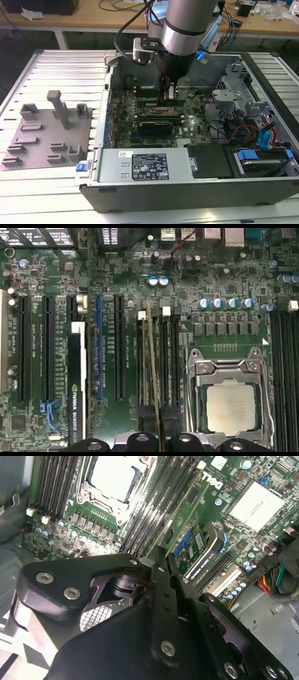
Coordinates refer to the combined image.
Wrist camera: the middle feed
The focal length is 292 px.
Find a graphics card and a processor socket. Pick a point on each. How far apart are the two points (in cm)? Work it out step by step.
Graphics card: at (76, 376), depth: about 18.5 cm
Processor socket: at (231, 406), depth: about 25.3 cm
Offset across the image: about 12.7 cm
Depth offset = 25.3 - 18.5 = 6.8 cm
Straight-line distance = sqrt(offset across the image^2 + depth offset^2) = sqrt(12.7^2 + 6.8^2) = 14.4 cm
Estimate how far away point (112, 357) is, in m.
0.255
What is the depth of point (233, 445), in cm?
10.9
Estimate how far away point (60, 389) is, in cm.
24.9
